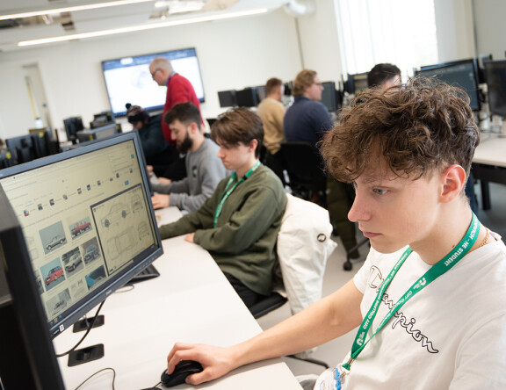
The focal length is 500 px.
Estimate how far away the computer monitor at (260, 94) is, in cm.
735.9
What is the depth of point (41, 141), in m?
4.711
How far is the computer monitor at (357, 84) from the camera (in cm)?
544.5
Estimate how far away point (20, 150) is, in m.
4.430
